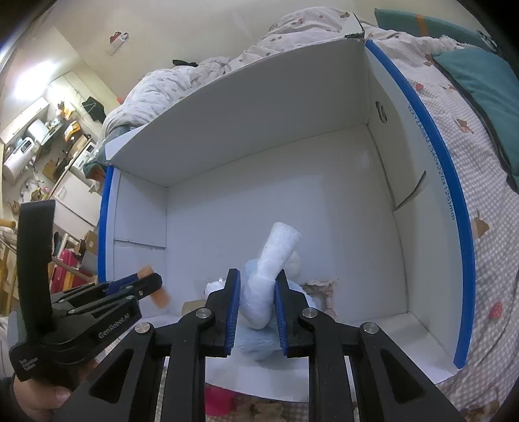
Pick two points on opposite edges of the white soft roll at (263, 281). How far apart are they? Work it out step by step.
True size: about 6.4 cm
Edges: (248, 324), (285, 224)
Size in the image = sqrt((285 - 248)^2 + (324 - 224)^2) = 107 px
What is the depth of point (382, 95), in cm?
11.2
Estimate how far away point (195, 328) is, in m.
0.067
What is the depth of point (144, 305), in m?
0.238
